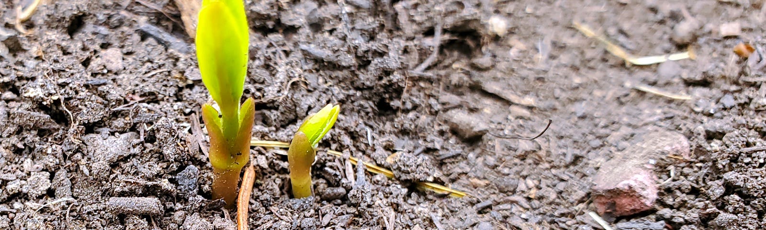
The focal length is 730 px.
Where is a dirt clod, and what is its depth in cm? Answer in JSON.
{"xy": [135, 205], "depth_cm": 19.6}
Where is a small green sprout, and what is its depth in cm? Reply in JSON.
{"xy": [308, 148], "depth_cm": 19.9}
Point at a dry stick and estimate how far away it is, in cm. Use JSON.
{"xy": [369, 168], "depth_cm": 23.6}
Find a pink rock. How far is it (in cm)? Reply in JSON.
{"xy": [636, 174], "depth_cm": 23.0}
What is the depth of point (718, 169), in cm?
23.0
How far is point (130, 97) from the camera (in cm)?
22.5
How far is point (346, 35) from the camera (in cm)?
27.1
